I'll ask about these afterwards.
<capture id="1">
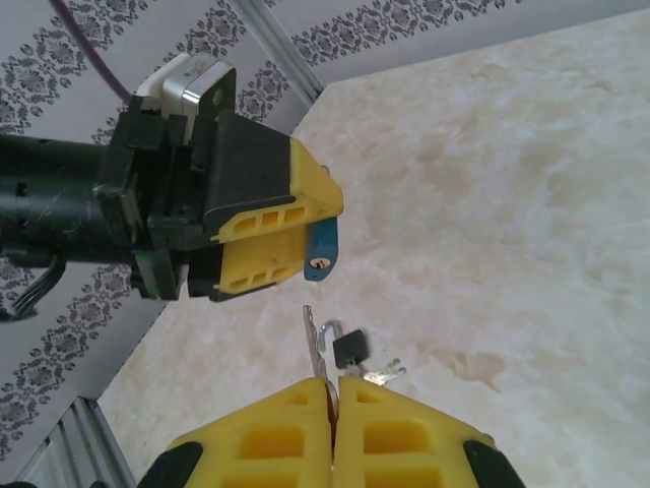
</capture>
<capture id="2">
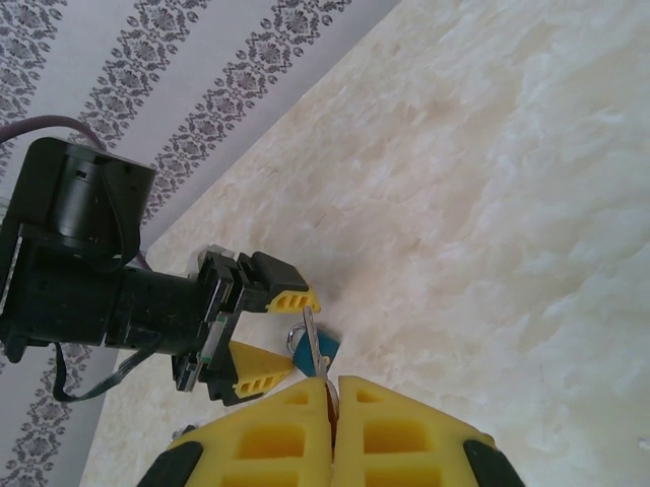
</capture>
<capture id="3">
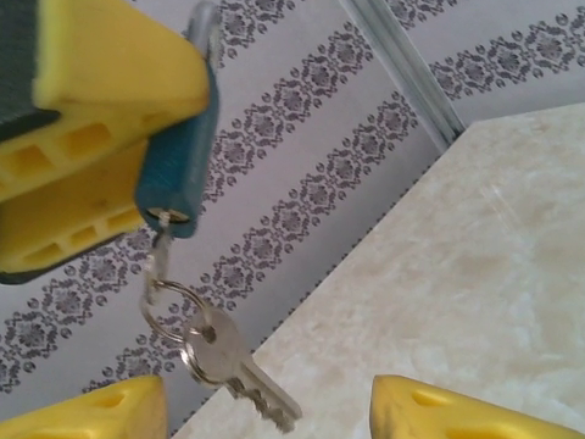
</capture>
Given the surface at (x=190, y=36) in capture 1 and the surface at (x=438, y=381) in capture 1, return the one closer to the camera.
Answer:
the surface at (x=438, y=381) in capture 1
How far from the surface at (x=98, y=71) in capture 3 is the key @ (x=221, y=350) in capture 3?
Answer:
6.6 centimeters
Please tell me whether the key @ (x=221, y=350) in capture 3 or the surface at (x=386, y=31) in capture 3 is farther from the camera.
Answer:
the surface at (x=386, y=31) in capture 3
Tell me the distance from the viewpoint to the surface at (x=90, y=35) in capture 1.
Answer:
60.4 centimeters
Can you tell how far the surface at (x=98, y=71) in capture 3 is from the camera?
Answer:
8.7 centimeters
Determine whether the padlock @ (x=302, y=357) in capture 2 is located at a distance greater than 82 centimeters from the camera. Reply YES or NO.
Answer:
NO
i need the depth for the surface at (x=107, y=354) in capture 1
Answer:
68.4 centimeters
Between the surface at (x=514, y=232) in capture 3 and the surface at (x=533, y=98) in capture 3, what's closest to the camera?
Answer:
the surface at (x=514, y=232) in capture 3
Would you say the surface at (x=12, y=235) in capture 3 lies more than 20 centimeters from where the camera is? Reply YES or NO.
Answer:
NO
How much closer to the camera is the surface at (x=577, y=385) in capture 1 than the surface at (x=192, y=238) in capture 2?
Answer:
46.9 centimeters
